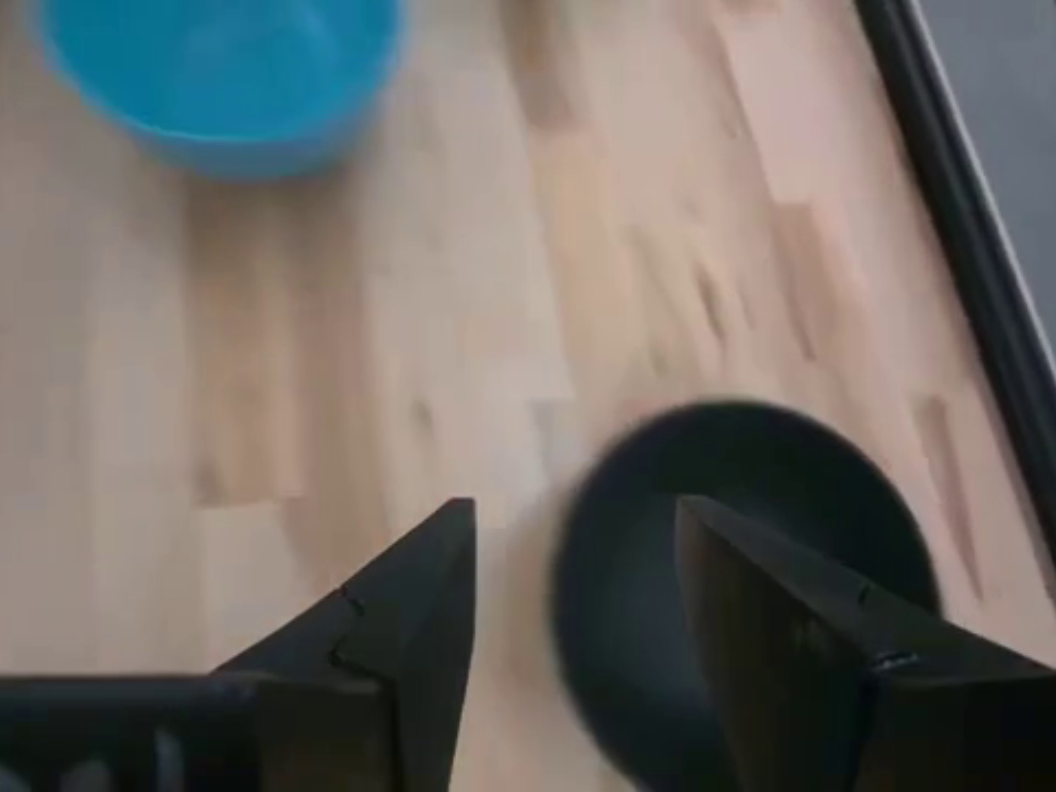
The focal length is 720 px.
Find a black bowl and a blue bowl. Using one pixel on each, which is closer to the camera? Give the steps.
Black bowl: pixel (738, 452), depth ≈ 30.1 cm
Blue bowl: pixel (238, 80), depth ≈ 35.6 cm
Depths: 30.1 < 35.6
Closer: black bowl
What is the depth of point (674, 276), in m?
0.373
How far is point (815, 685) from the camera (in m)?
0.071
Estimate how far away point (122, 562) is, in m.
0.297
